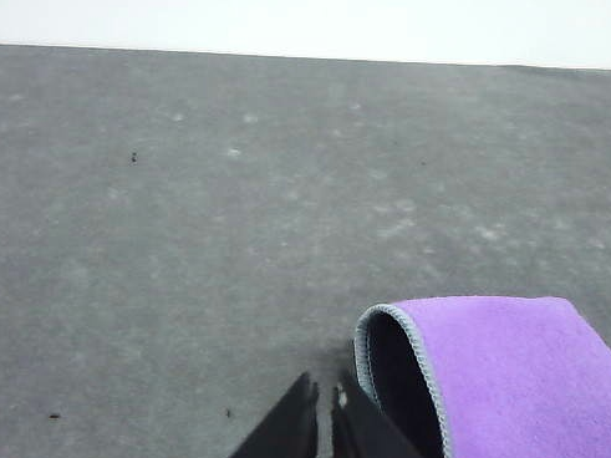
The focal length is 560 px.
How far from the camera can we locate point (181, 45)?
68.2 centimetres

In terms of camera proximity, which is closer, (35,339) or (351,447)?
(351,447)

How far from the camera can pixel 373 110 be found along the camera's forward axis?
587 millimetres

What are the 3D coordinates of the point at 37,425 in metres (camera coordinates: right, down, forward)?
(-0.113, 0.083, 0.241)

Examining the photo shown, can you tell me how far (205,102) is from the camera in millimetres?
565

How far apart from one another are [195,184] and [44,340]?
174mm

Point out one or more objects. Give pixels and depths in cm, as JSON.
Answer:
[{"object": "cloth", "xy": [530, 418], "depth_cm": 22.0}, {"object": "counter", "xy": [133, 244], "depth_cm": 35.6}]

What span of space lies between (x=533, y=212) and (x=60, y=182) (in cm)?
35.0

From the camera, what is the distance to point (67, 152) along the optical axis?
17.76 inches

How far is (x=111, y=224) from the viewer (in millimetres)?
372

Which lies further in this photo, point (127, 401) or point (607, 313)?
point (607, 313)

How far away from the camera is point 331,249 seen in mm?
368

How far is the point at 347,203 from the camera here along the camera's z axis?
42.1 centimetres

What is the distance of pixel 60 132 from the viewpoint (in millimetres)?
479

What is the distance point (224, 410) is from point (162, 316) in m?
0.072

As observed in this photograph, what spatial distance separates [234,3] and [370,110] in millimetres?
215

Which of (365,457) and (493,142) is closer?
(365,457)

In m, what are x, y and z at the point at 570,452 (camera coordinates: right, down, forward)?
(0.101, 0.086, 0.211)
